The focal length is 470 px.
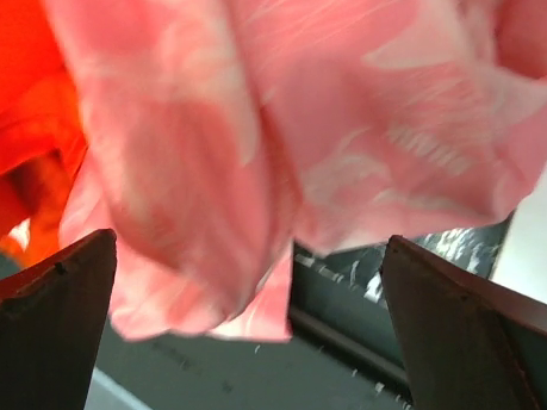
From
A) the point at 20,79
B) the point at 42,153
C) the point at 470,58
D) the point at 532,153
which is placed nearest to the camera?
the point at 470,58

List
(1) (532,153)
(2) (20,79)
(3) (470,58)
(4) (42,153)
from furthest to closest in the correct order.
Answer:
(4) (42,153)
(2) (20,79)
(1) (532,153)
(3) (470,58)

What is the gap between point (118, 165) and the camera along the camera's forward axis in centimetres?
12.8

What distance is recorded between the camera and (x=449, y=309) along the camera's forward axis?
0.334ft

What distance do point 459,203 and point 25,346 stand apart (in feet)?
0.393

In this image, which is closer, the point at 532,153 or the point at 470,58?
the point at 470,58

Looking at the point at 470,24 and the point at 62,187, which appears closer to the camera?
the point at 470,24

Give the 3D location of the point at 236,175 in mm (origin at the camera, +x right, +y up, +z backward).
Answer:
(-10, 8, -128)

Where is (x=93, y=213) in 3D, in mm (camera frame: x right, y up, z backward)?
(-87, -4, -222)

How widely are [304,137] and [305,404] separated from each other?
18.4 cm

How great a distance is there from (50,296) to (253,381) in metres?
0.196

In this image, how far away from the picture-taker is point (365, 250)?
0.227 meters

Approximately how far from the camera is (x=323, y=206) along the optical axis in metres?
0.162

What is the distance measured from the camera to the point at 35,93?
24.4 cm

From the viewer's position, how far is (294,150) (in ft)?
0.455

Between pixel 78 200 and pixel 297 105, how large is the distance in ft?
0.513

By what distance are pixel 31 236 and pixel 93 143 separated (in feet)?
0.666

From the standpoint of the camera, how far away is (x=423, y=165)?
135mm

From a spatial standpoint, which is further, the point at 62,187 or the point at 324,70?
the point at 62,187

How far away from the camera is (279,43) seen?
4.75 inches

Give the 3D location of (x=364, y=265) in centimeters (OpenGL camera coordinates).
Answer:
(4.4, -2.9, -23.0)

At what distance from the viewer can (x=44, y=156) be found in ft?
0.935

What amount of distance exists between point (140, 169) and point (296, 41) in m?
0.054
